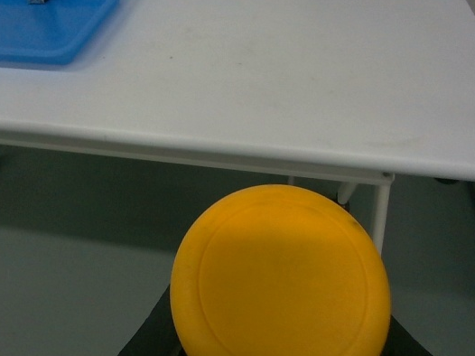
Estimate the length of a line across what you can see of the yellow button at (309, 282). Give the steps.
Physical span ≈ 4.0 cm
Endpoints: (171, 282), (388, 282)
Span in the image = 388 - 171 = 217 px
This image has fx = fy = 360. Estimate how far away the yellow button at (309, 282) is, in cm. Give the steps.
Distance = focal length × physical span / span in the image = 360 × 4.0 / 217 = 6.6 cm
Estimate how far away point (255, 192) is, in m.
0.074
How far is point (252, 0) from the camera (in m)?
0.632
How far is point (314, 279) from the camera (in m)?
0.066
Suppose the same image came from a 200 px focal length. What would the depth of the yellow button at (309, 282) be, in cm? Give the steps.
Distance = focal length × physical span / span in the image = 200 × 4.0 / 217 = 3.7 cm
